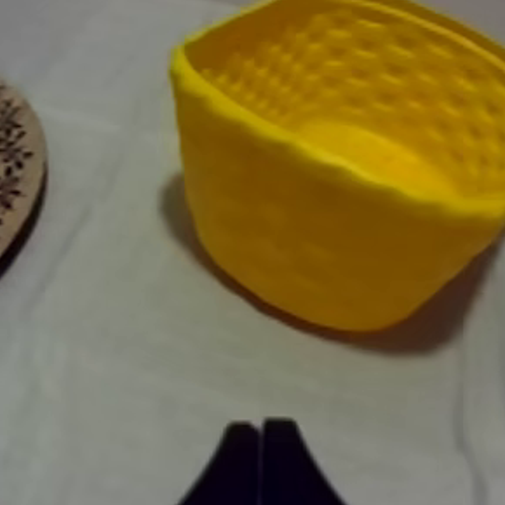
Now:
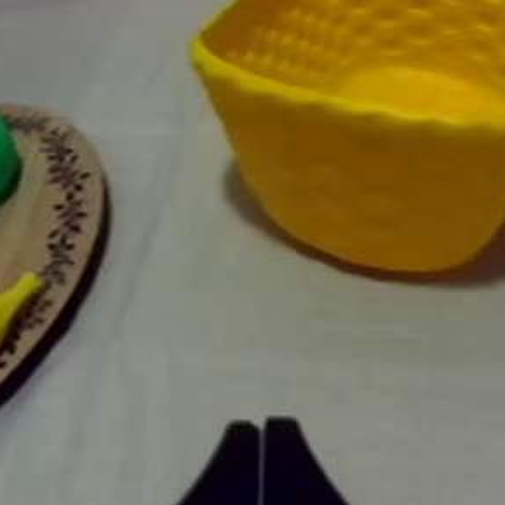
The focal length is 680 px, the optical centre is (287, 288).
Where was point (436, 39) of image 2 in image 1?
[399, 108]
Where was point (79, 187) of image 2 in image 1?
[19, 164]
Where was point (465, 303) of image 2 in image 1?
[373, 370]
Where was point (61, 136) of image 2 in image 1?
[13, 109]
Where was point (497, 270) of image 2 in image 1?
[410, 345]
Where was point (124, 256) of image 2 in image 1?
[48, 245]
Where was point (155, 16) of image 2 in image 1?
[132, 15]
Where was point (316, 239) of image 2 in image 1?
[242, 274]
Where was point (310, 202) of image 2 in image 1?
[247, 237]
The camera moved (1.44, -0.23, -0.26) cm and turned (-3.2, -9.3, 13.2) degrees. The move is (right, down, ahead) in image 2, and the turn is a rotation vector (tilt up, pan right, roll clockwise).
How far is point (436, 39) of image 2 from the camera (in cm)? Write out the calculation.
Match in image 1: (399, 108)
Lens distortion: too large to triangulate
Depth ≈ 44.2 cm
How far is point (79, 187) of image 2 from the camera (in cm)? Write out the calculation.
Match in image 1: (19, 164)
Lens distortion: too large to triangulate
Depth ≈ 39.1 cm
